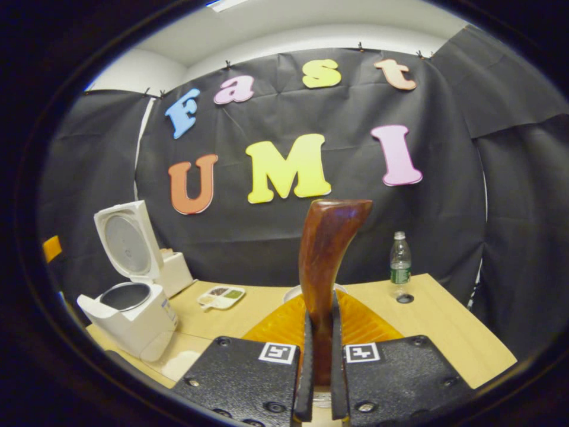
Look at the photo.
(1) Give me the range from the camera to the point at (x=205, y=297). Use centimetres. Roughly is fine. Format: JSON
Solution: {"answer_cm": 59}
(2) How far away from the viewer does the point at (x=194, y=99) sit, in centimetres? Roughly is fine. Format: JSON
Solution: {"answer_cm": 81}
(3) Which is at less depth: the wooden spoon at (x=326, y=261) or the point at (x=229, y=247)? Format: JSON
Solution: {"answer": "wooden spoon at (x=326, y=261)"}
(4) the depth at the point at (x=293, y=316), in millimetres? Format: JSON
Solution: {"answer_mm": 92}
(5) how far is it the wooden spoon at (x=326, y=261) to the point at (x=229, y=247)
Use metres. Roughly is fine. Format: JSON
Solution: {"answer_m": 0.79}
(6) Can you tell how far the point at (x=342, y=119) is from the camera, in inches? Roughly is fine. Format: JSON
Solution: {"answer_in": 27}
